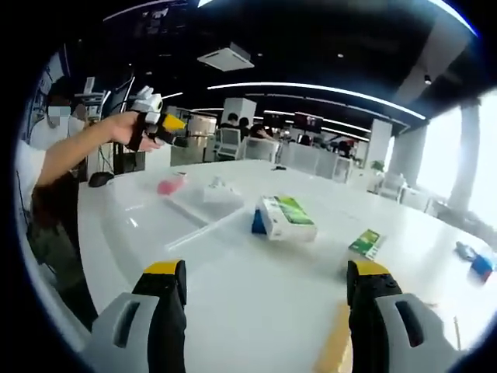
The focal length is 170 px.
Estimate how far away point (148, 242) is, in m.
0.204
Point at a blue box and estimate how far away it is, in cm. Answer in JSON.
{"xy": [257, 222], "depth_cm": 30.5}
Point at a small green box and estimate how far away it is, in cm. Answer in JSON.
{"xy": [366, 242], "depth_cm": 23.2}
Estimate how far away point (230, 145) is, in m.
2.889
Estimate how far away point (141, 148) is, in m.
0.320
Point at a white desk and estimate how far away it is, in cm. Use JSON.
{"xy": [256, 303], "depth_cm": 16.2}
